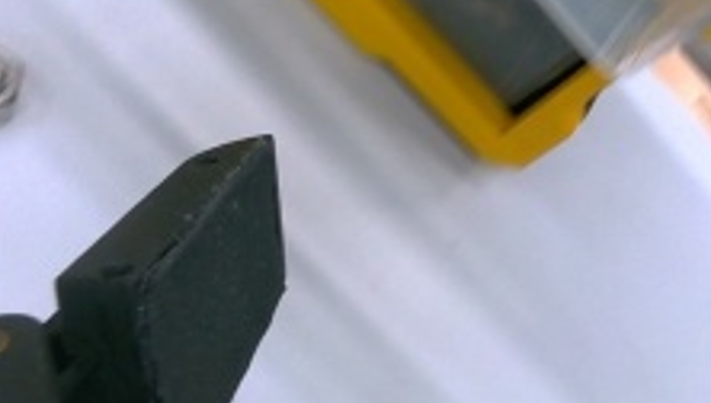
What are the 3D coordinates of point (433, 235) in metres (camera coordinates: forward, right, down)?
(0.267, 0.031, 0.013)

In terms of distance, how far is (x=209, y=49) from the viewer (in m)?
0.251

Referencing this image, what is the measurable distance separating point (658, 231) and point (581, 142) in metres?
0.062

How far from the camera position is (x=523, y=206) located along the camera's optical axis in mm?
298

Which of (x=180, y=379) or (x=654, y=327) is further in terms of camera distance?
(x=654, y=327)

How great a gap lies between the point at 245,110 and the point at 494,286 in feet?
0.377

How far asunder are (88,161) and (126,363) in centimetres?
15.7

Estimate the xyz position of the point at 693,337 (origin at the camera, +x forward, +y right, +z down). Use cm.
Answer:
(31.9, 16.2, 6.6)

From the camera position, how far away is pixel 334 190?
0.253 meters

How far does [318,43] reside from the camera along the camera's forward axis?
278 millimetres

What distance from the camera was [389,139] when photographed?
0.903 ft

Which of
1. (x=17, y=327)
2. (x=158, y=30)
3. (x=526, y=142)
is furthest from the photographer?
(x=526, y=142)

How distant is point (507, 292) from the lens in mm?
273

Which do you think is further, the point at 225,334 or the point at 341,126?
the point at 341,126

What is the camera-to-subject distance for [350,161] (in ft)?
0.861

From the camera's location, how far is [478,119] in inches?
10.72

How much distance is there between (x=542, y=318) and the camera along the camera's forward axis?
0.276 meters

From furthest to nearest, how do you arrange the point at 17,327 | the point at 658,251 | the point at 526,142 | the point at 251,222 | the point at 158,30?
the point at 658,251 > the point at 526,142 > the point at 158,30 > the point at 251,222 > the point at 17,327

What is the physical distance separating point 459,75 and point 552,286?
0.316 ft

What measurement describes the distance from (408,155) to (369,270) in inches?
2.13

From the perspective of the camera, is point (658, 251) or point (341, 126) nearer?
point (341, 126)

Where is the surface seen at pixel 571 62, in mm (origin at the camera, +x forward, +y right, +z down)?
(248, 81, -52)

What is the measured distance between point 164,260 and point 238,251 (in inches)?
0.67
